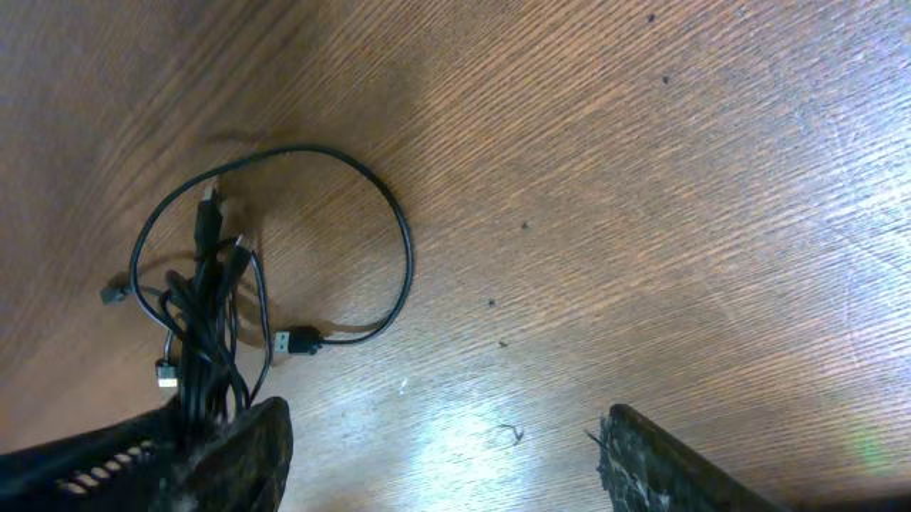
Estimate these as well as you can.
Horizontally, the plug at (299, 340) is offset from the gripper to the left.
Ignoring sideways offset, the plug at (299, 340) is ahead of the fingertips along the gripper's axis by 6.1 inches.
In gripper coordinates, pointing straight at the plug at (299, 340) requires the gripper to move down.
